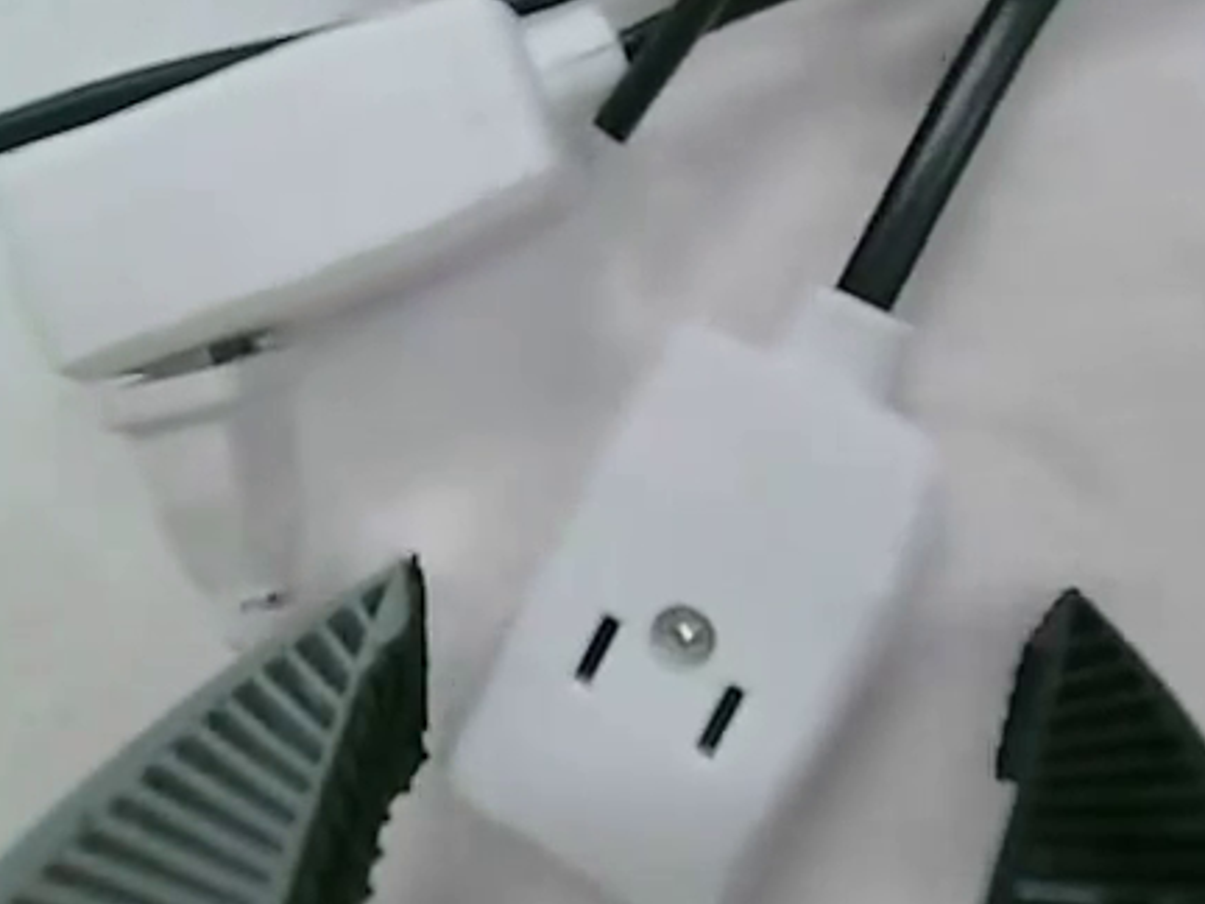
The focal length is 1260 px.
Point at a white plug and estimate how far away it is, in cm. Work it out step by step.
Position in the image: (695, 640)
Endpoints: (569, 864), (876, 310)
Size in pixels = sqrt((876 - 569)^2 + (864 - 310)^2) = 633 px
Actual size ≈ 5.5 cm
Distance = focal length * actual size / size in pixels = 1260 * 5.5 / 633 = 10.9 cm
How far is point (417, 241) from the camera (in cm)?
10.5
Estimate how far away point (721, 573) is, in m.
0.11
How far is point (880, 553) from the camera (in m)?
0.10
